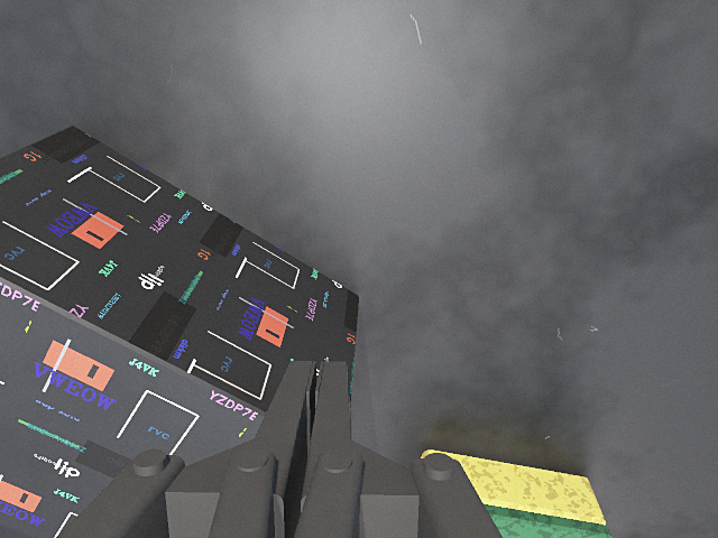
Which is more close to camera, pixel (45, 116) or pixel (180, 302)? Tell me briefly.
Pixel (180, 302) is nearer.
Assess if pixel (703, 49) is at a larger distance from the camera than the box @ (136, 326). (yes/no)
yes
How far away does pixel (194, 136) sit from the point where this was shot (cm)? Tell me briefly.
That's 17.0 cm.
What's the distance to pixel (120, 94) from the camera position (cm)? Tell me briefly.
Depth: 16.5 cm.
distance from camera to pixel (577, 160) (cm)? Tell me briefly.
Depth: 16.8 cm.
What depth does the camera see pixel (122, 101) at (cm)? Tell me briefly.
That's 16.5 cm.
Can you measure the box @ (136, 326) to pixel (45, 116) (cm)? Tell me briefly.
Best guess: 9.2 cm.
